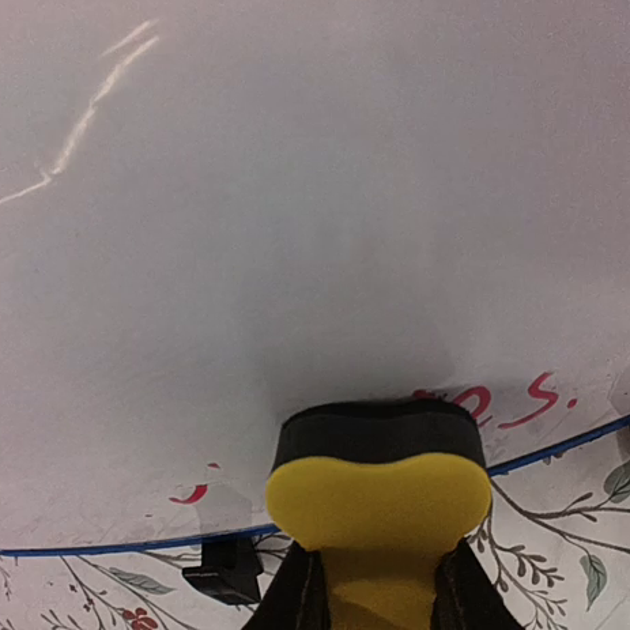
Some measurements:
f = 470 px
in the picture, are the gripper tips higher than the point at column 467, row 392 no
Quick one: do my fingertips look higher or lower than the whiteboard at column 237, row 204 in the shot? lower
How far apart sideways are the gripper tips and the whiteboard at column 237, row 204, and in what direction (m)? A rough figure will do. 0.02 m to the left
